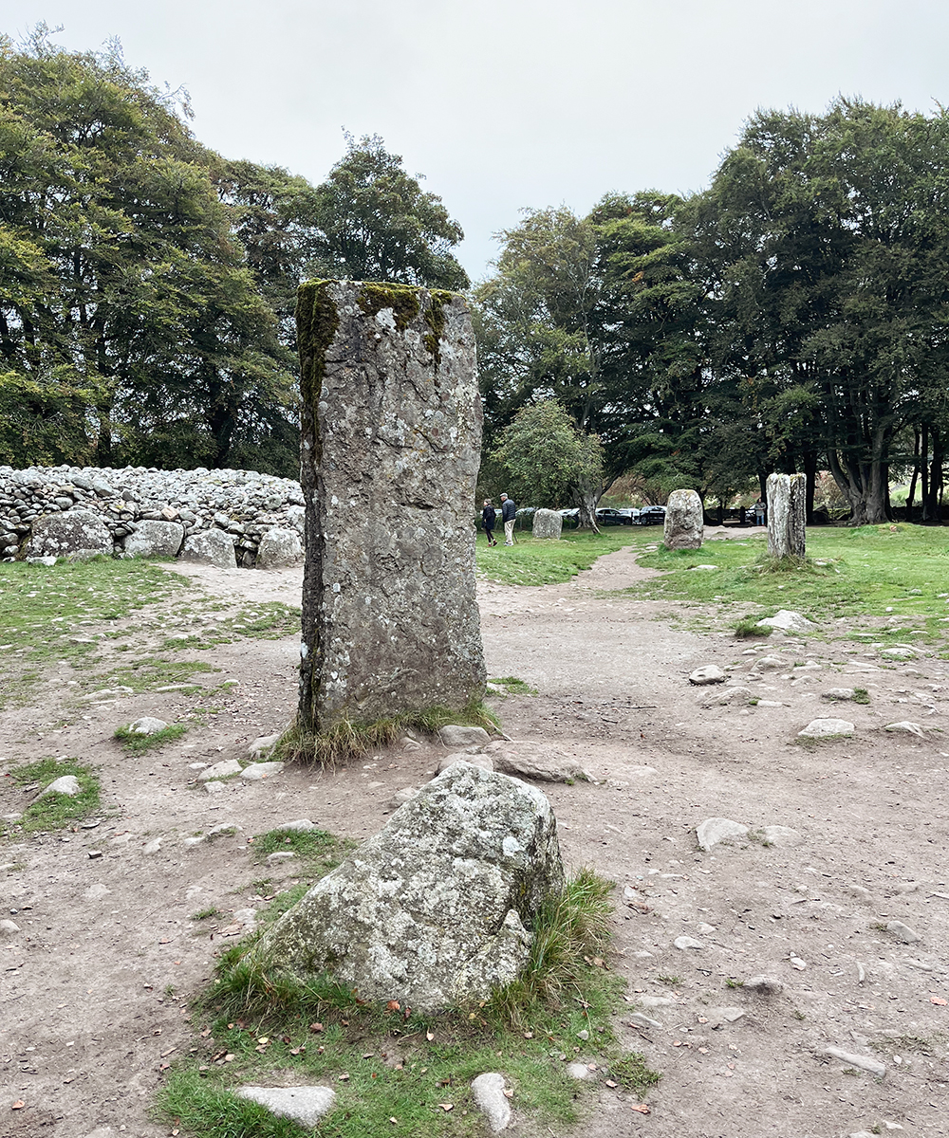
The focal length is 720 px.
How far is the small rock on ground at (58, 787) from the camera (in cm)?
465.2
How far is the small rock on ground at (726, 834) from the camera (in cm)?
387.3
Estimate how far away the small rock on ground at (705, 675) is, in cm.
722.3
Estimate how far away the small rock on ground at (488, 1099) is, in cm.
209.0
